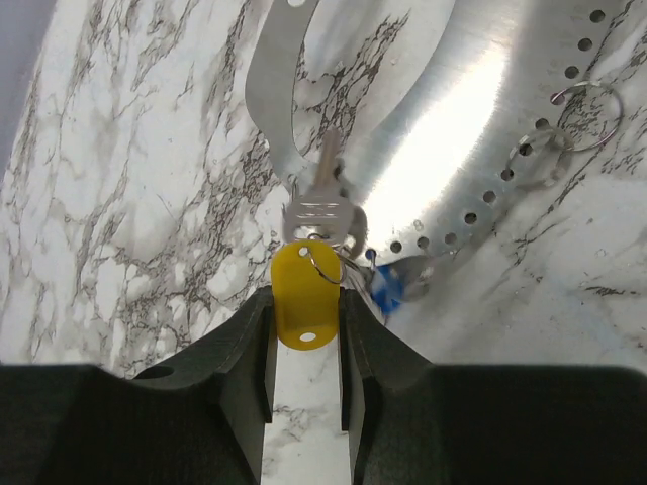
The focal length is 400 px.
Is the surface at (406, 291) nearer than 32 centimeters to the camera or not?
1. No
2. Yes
2
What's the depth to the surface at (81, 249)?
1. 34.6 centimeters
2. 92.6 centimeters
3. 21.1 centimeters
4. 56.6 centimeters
1
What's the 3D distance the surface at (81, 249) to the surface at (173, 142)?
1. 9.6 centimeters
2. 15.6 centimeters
2
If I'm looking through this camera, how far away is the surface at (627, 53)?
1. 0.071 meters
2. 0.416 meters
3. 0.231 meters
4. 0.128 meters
4
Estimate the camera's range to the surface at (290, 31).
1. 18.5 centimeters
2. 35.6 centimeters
1
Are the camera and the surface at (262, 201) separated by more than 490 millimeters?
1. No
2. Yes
1
